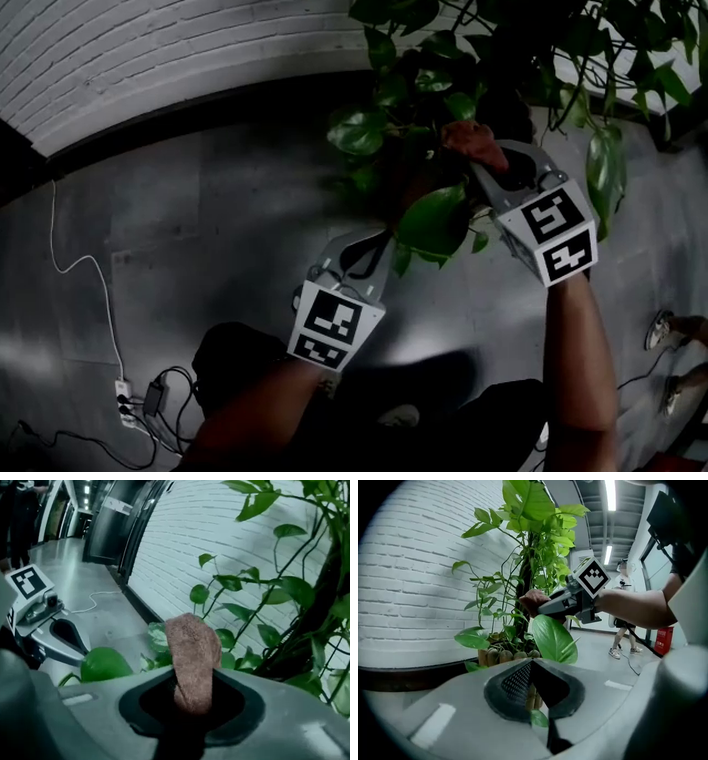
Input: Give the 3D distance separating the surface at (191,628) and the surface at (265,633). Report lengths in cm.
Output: ~17.3 cm
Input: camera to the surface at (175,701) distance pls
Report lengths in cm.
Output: Approximately 9.2 cm.
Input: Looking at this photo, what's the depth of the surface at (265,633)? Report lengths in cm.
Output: I'd say 16.3 cm.
